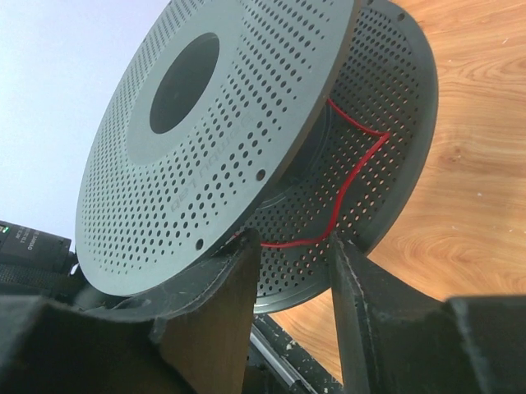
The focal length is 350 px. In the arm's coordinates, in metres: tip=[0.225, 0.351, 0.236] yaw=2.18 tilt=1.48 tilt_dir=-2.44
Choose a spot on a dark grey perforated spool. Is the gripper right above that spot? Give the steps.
Dark grey perforated spool: at (384, 92)
Going straight down, the gripper lands at: (306, 241)
Offset right in the image ≈ 0.048 m
Offset up in the image ≈ 0.056 m
Image right, in the arm's axes = (cos(yaw), sin(yaw)) = (cos(2.18), sin(2.18)) = (-0.572, 0.820)
Image up, in the arm's axes = (-sin(yaw), cos(yaw)) = (-0.820, -0.572)
Move = offset right × image right + offset up × image up = 0.048 × (-0.572, 0.820) + 0.056 × (-0.820, -0.572) = (-0.073, 0.007) m
New position = tip + move = (0.225, 0.351) + (-0.073, 0.007) = (0.152, 0.358) m
Length of the move = √((-0.073)² + 0.007²) = 0.073 m
Lined up (within 0.02 m)? 0.073 ≥ 0.02, so no
